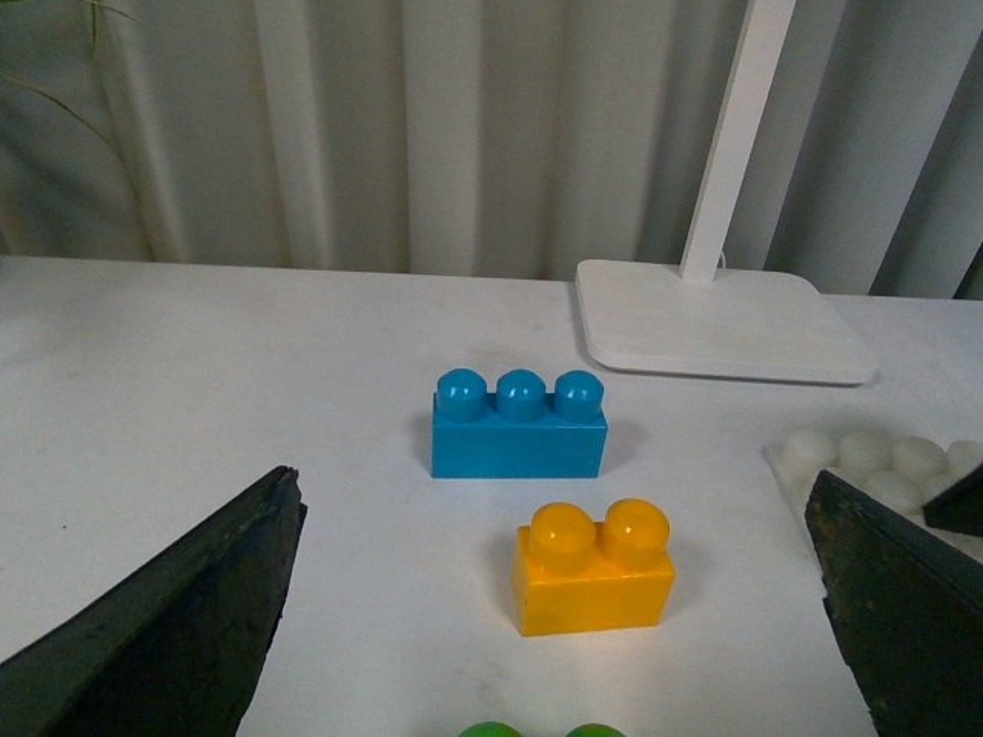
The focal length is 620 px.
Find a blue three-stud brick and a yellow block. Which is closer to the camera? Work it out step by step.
Blue three-stud brick: pixel (518, 426), depth ≈ 33.3 cm
Yellow block: pixel (595, 567), depth ≈ 25.5 cm
Compare the depths: 25.5 < 33.3
Answer: yellow block
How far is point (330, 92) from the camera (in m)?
0.541
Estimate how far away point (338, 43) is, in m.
0.528
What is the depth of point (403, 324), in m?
0.504
